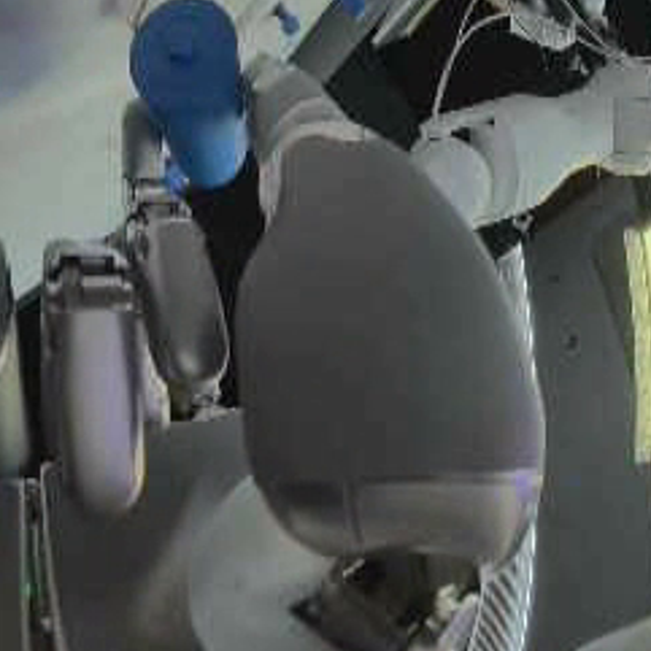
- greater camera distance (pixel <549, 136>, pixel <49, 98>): Pixel <549, 136>
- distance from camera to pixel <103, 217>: 28.9 cm
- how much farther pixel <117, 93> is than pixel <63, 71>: 4.6 cm
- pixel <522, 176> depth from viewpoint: 36.5 cm
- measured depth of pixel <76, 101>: 13.2 cm
